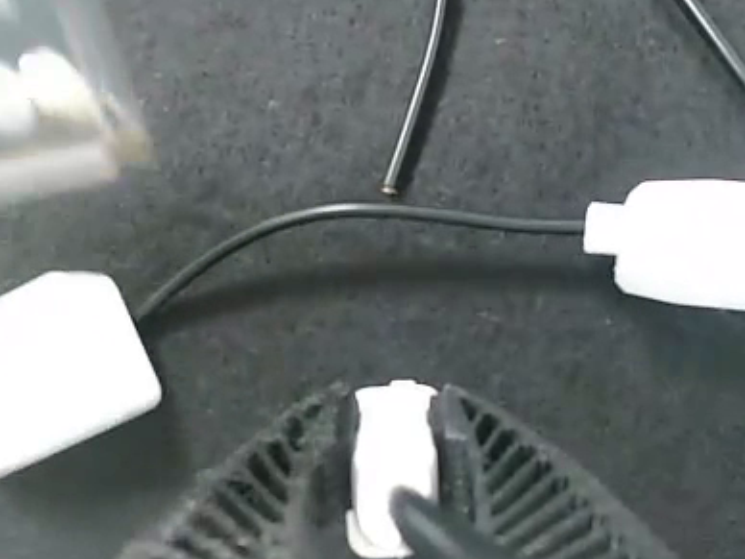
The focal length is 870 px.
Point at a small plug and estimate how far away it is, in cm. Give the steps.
Position in the image: (386, 473)
Opposite edges: (352, 469), (436, 469)
Apparent size = 436 - 352 = 84 px
True size ~ 1.2 cm
Depth = focal length * true size / apparent size = 870 * 1.2 / 84 = 12.4 cm
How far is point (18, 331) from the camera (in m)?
0.156
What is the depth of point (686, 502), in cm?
17.6
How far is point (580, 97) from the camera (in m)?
0.197
